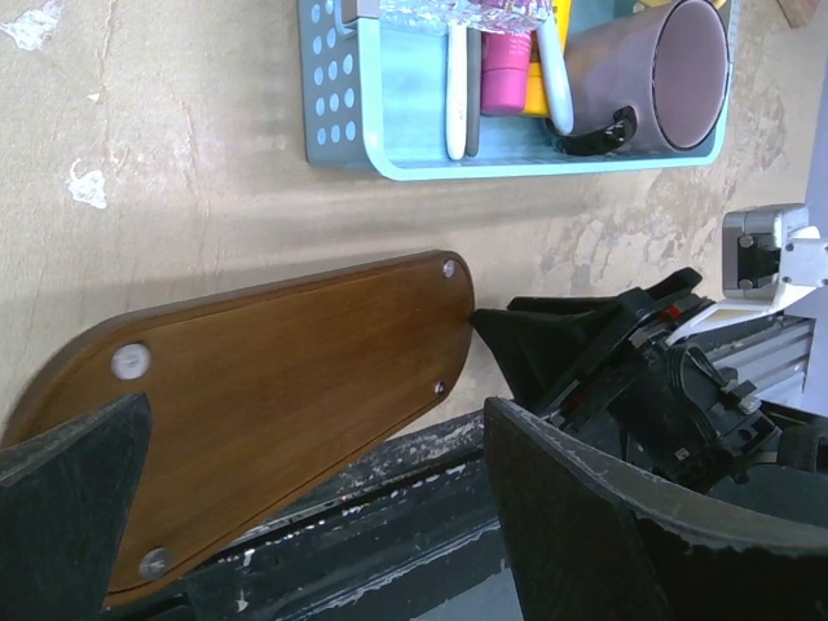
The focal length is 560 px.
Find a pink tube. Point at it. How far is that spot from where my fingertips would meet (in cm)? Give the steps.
Where the fingertips would meet: pixel (314, 405), depth ≈ 14.8 cm
Pink tube: pixel (506, 71), depth ≈ 33.9 cm
Forward = object depth - fingertip depth = 33.9 - 14.8 = 19.1 cm
Right of the fingertips ≈ 10.8 cm
Down from the fingertips ≈ -17.1 cm
Distance = sqrt(forward^2 + right^2 + down^2) = sqrt(19.1^2 + 10.8^2 + (-17.1)^2) = 27.8 cm
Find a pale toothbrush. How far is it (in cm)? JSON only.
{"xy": [454, 91], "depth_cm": 34.4}
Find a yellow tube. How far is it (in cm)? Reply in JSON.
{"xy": [537, 91], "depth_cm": 35.5}
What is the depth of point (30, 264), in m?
0.25
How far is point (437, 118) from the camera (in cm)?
35.1
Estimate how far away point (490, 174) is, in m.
0.28
